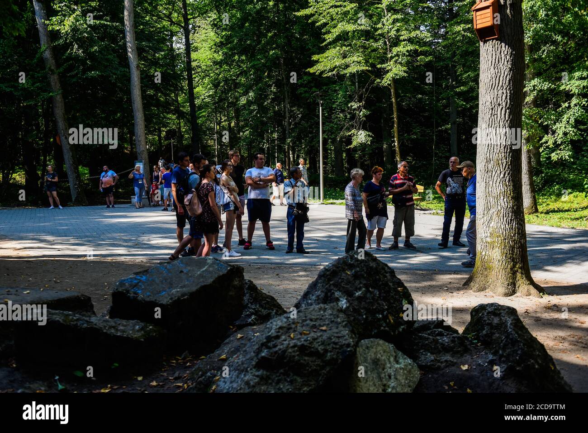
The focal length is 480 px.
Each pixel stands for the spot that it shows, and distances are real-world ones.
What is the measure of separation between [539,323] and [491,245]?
1.55 m

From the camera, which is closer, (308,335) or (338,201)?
(308,335)

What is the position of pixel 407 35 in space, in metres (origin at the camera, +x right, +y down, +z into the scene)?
(5.50, -8.77, 23.19)

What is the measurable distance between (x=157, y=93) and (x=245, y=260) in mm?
24483

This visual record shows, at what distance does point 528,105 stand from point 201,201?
13.8 m

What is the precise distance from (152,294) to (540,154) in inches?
866

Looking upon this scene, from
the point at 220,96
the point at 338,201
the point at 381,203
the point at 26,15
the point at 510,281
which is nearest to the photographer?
the point at 510,281

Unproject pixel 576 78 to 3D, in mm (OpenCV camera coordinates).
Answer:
(9902, -4828, 16781)

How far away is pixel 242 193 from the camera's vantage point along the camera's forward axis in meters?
12.2

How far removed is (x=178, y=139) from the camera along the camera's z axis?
4353 centimetres

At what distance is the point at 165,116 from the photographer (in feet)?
119

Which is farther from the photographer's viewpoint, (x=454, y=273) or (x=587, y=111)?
(x=587, y=111)

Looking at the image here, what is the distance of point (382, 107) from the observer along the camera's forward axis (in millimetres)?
32656

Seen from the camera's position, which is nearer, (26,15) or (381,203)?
(381,203)

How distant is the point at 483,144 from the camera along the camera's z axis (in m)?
7.29

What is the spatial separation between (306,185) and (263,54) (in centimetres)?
2207

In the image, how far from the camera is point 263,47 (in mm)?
30875

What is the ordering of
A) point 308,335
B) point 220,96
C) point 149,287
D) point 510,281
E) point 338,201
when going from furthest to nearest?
point 220,96
point 338,201
point 510,281
point 149,287
point 308,335

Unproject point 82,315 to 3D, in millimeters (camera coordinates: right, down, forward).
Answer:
(-2053, 964, 4664)

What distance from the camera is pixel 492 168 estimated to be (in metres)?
7.18

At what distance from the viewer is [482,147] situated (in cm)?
729

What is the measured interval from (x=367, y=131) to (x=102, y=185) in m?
16.0

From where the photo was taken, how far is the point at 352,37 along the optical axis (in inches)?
1007
